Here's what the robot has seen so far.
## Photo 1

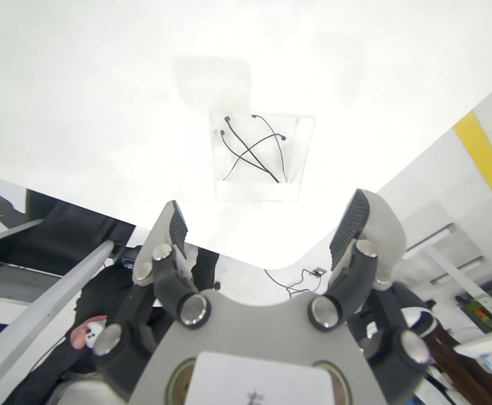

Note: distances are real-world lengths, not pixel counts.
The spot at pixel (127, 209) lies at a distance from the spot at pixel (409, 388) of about 294 millimeters.
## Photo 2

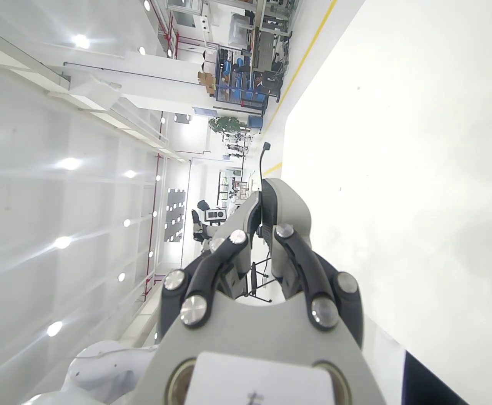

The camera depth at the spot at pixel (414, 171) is 222 millimeters.
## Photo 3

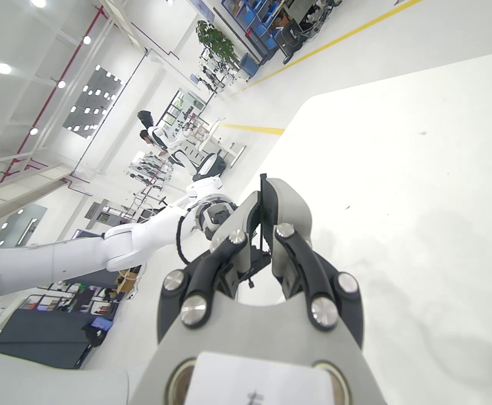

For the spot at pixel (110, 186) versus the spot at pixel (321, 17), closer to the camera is the spot at pixel (321, 17).
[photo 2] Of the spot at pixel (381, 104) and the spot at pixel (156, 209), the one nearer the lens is the spot at pixel (381, 104).
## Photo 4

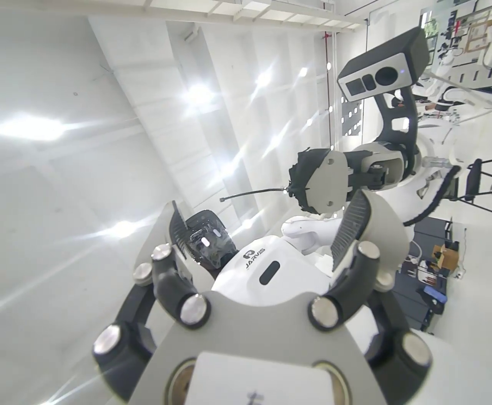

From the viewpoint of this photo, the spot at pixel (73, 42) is 1977 millimeters away.
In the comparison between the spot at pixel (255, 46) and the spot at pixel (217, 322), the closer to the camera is the spot at pixel (217, 322).
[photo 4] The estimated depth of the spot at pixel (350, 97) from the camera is 212 millimeters.
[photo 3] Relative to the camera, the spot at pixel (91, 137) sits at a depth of 5260 millimeters.
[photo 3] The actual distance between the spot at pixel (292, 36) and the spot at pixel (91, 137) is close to 6288 millimeters.
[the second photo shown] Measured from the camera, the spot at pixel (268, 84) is 3726 millimeters away.
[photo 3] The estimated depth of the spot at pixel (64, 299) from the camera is 3358 millimeters.
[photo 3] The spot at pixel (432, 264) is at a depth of 250 millimeters.
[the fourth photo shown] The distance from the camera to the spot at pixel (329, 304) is 62 millimeters.
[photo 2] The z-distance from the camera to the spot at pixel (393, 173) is 250 millimeters.
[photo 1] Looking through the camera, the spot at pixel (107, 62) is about 152 millimeters away.
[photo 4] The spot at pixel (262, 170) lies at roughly 4554 millimeters from the camera.
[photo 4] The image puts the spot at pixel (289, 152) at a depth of 5384 millimeters.
